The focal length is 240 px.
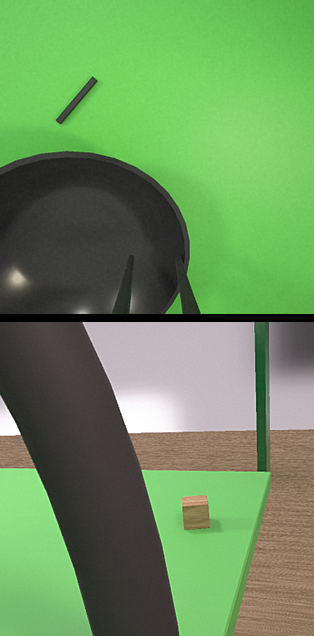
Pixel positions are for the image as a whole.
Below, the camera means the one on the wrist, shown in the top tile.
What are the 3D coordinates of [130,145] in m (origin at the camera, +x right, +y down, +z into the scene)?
(-0.017, -0.007, 0.148)

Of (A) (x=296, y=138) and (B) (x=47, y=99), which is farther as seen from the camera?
(A) (x=296, y=138)

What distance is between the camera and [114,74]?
0.14 m

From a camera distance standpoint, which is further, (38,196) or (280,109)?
(280,109)

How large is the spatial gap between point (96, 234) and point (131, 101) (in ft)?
0.29

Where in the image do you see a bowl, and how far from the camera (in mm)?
(60, 241), 151 mm

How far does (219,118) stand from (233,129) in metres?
0.01

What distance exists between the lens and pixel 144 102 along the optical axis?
143mm

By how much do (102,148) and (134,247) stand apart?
71 millimetres

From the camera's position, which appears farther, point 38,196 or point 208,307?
point 208,307

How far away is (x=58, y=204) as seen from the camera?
14.4 centimetres

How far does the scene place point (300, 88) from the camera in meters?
0.16

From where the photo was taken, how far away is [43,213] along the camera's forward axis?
0.14 m

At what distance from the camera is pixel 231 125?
159 millimetres

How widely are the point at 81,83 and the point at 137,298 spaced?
0.458 feet

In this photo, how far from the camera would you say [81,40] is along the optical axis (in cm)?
12.7

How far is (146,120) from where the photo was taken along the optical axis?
0.15 m

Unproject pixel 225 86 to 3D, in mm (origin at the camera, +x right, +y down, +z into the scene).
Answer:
(43, -45, 151)
